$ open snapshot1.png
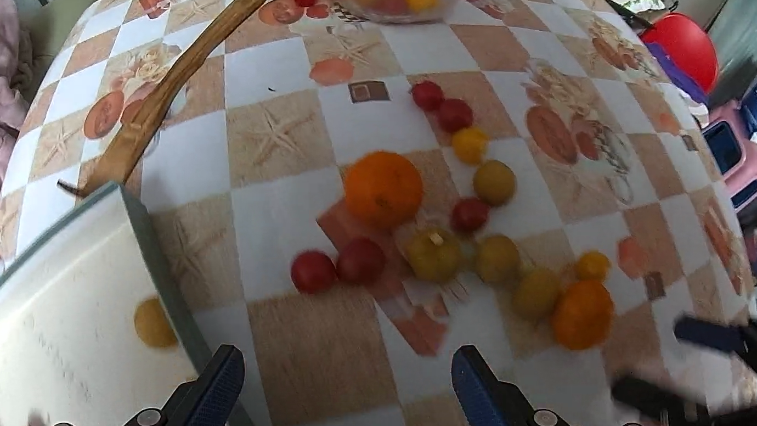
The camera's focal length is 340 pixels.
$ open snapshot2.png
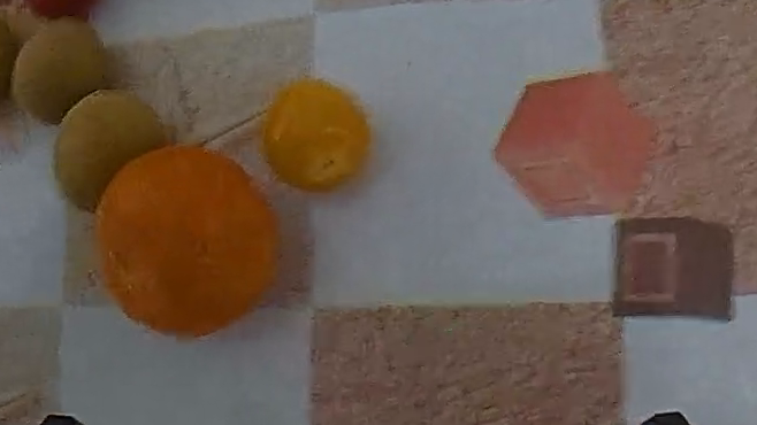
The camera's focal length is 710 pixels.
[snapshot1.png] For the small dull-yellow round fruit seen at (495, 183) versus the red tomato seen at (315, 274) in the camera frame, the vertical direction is up.
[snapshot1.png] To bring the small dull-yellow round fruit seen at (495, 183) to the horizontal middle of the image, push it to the left.
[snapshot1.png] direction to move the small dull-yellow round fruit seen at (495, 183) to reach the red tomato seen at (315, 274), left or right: left
